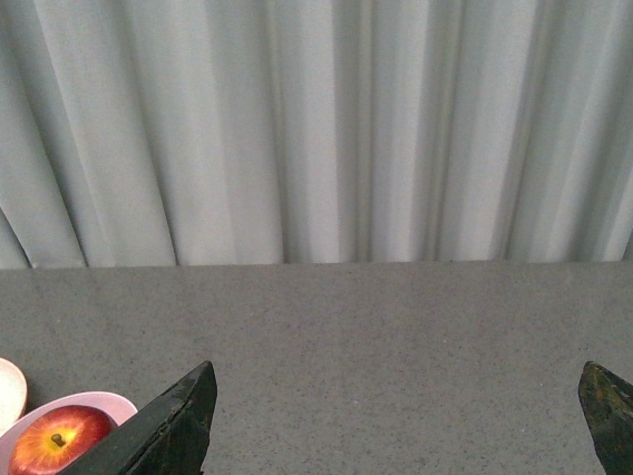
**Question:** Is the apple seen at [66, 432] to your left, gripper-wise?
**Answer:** Yes

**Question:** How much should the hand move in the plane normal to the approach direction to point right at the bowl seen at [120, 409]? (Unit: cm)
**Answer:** To line the gripper up with the bowl seen at [120, 409] in its own frame, it should move 22 centimetres left and 25 centimetres down.

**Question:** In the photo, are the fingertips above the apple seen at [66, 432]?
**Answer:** Yes.

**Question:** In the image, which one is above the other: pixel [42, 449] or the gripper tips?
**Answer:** In the image, the gripper tips are above pixel [42, 449].

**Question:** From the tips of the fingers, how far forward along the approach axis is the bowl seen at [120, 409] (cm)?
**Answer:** 21 centimetres forward.

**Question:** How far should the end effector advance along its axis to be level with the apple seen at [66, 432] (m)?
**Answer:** 0.15 metres more.

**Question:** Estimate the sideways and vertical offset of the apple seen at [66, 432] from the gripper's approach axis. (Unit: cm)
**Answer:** To line the gripper up with the apple seen at [66, 432] in its own frame, it should move 22 centimetres left and 19 centimetres down.

